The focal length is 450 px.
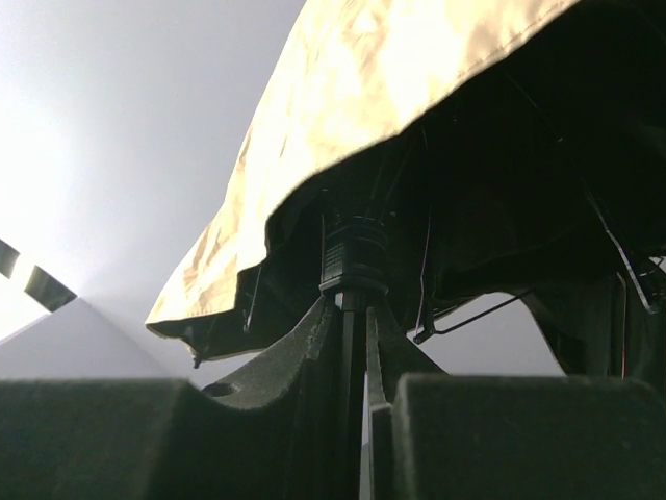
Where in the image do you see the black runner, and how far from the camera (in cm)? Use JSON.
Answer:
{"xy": [352, 255], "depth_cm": 13.6}

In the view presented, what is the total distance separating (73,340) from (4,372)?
0.098m

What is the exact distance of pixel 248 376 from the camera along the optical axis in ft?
0.271

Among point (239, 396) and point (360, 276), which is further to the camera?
point (360, 276)

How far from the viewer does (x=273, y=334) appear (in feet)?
0.631

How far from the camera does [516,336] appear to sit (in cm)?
55.1

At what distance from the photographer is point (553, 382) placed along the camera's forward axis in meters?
0.033

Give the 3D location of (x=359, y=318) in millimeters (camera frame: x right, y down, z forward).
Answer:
(8, 19, 128)

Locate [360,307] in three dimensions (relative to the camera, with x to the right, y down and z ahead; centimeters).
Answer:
(0.8, 1.7, 13.0)

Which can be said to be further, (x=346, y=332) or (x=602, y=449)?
(x=346, y=332)

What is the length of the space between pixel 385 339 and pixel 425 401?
69 millimetres

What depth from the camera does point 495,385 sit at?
0.109 feet

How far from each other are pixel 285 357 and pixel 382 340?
2.3 cm

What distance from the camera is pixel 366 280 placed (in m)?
0.133

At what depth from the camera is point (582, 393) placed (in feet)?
0.106

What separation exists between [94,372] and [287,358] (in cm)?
77.4

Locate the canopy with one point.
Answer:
(357, 94)

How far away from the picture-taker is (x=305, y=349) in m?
0.097

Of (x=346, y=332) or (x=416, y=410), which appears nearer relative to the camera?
(x=416, y=410)
